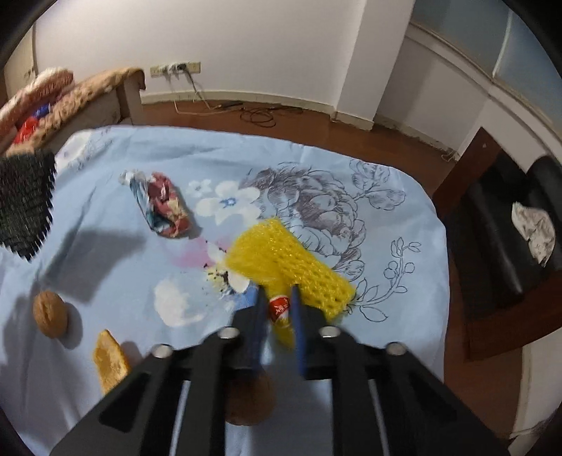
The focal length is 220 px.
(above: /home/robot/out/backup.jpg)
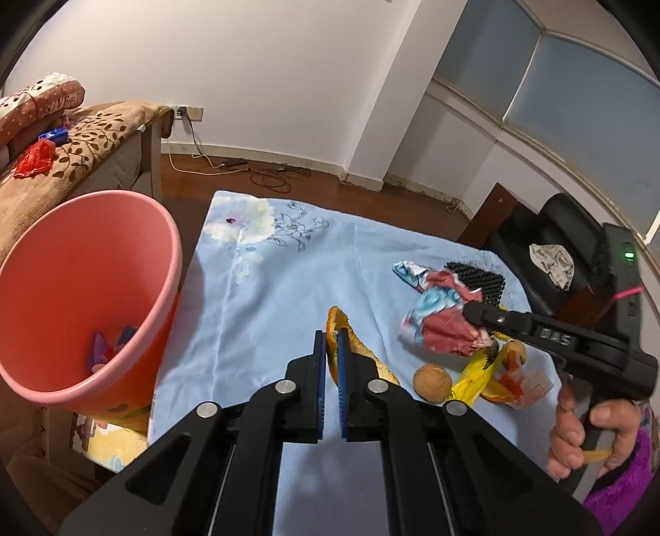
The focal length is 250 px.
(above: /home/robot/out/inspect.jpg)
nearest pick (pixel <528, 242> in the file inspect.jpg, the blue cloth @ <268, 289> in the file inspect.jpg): blue cloth @ <268, 289> in the file inspect.jpg
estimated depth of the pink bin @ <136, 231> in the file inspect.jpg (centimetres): 20.1
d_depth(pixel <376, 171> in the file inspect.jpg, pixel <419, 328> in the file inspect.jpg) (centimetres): 139.4
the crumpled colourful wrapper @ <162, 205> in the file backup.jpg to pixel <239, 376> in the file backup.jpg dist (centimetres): 12.7
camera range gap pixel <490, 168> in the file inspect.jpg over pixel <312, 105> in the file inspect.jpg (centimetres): 52.4
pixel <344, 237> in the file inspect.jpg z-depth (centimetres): 30.4
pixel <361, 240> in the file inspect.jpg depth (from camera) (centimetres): 31.3
